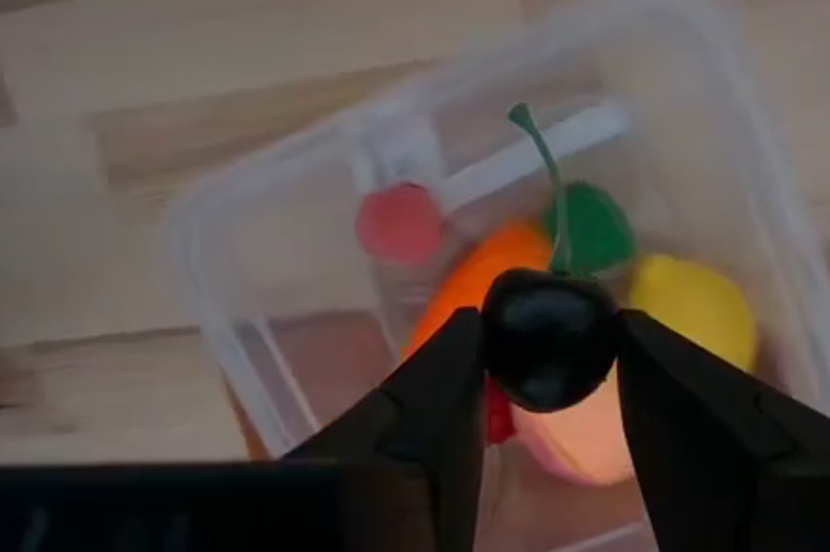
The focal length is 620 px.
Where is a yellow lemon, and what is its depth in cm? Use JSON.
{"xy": [691, 299], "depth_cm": 20.1}
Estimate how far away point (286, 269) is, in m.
0.253
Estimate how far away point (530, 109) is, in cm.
22.9
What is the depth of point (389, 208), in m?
0.212
